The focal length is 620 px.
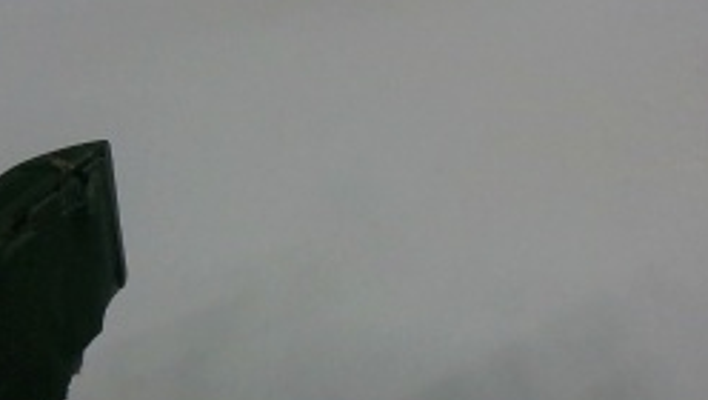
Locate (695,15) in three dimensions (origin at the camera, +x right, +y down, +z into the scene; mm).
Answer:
(172, -93, 300)

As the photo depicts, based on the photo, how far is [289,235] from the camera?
0.193 m

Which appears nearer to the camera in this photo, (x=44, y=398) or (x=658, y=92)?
(x=44, y=398)

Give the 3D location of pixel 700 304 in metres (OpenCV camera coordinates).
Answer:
(0.101, 0.030, 0.180)

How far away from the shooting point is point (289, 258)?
18.7 centimetres

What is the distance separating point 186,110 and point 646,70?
195 millimetres

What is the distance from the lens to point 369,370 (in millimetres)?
163

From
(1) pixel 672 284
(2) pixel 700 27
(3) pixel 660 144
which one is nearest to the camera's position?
(1) pixel 672 284

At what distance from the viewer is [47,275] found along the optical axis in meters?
0.073

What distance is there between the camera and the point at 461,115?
23.8 cm

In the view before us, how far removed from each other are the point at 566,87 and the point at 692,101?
5.2cm

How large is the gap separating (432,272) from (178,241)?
7.7 cm

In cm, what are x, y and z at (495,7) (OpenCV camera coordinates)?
(7.0, -9.6, 30.0)

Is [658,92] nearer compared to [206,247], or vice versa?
[206,247]

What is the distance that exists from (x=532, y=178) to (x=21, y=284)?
17.6 centimetres

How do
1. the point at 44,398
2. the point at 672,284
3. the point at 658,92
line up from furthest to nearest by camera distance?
the point at 658,92 → the point at 672,284 → the point at 44,398

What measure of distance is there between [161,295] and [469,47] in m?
0.171

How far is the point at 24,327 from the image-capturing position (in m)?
0.070

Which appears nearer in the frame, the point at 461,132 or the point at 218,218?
the point at 218,218

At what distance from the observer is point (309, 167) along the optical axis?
0.215 meters

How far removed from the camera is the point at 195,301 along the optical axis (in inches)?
6.91

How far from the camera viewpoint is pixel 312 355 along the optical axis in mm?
165

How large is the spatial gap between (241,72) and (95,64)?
0.198 ft
